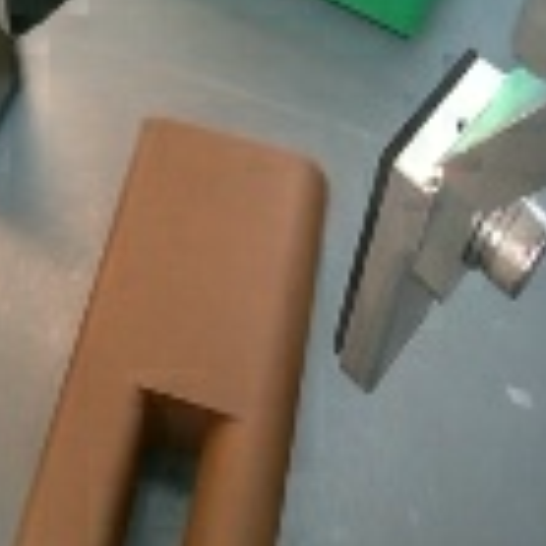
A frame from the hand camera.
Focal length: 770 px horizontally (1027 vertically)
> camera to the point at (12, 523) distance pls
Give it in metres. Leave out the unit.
0.204
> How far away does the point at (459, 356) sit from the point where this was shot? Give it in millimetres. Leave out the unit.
248
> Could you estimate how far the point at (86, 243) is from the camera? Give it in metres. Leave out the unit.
0.251
